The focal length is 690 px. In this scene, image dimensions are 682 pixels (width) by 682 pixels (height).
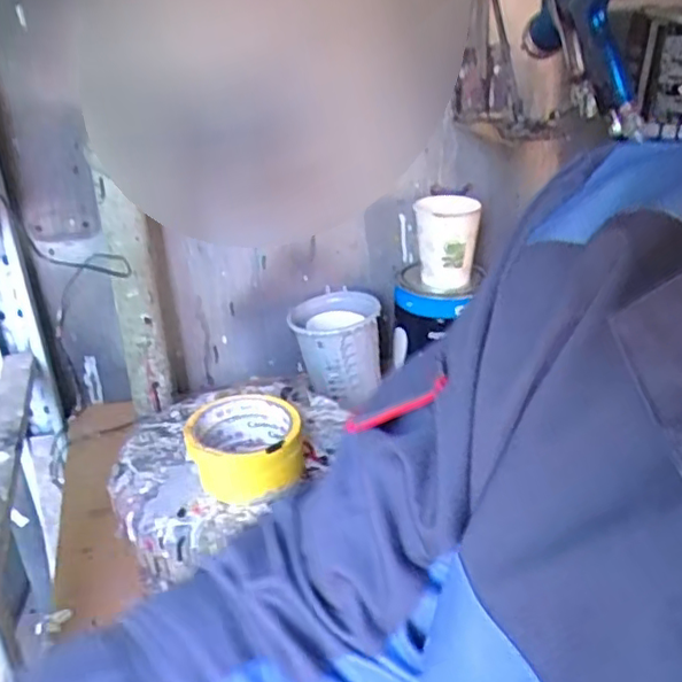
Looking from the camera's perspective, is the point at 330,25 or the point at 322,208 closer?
the point at 330,25

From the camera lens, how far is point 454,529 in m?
0.25

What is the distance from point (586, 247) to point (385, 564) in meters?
0.14

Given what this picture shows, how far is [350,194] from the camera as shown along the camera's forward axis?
2.928ft

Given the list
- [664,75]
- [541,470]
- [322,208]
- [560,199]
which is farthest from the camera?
[322,208]

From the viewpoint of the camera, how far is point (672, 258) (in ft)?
0.71

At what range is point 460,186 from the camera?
2.601 feet

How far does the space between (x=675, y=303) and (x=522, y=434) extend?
0.07m

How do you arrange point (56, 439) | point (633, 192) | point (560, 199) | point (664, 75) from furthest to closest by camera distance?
point (56, 439) > point (664, 75) > point (560, 199) > point (633, 192)

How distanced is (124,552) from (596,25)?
581 millimetres

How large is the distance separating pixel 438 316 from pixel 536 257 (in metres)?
0.50

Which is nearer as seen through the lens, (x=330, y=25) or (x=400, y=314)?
(x=330, y=25)

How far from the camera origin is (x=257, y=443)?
61.7cm

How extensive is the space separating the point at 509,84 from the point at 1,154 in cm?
52.4

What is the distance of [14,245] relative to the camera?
2.298 feet

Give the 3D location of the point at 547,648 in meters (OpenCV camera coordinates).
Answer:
(0.059, 0.088, 0.200)

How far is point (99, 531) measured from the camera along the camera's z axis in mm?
623

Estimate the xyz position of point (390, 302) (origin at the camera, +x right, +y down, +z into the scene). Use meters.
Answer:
(0.060, -0.046, 0.828)

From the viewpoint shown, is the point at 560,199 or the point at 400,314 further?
the point at 400,314

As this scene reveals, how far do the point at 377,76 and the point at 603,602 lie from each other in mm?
680

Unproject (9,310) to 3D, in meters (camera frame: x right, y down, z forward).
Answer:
(-0.350, -0.032, 0.735)

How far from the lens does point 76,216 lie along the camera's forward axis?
0.73 meters

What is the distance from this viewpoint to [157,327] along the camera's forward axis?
71.0cm
